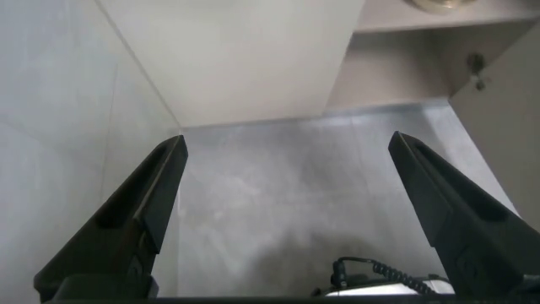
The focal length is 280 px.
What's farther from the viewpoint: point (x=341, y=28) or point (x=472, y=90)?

point (x=472, y=90)

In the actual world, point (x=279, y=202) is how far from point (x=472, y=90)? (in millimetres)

583 mm

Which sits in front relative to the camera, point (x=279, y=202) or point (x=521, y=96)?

point (x=521, y=96)

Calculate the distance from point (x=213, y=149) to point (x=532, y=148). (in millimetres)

785 mm

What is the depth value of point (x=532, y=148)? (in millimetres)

594 mm

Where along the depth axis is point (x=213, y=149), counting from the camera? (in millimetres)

836 mm

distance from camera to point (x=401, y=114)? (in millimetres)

885 mm

